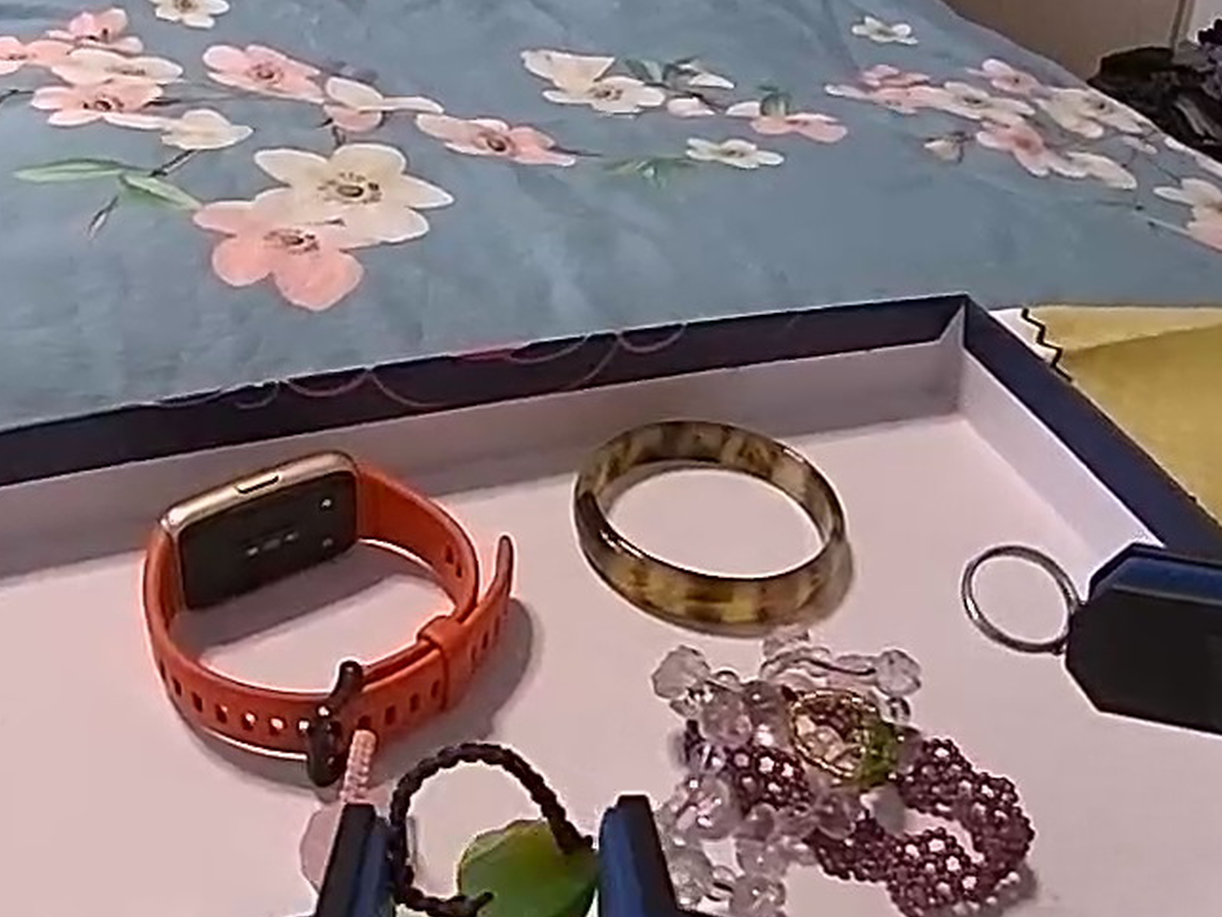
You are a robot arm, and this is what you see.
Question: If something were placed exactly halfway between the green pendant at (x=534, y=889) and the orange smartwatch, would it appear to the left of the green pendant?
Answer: yes

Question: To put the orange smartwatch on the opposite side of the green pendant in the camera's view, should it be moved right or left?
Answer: right

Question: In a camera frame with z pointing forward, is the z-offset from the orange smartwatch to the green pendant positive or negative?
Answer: negative

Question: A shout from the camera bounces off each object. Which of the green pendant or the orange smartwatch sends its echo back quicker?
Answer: the green pendant

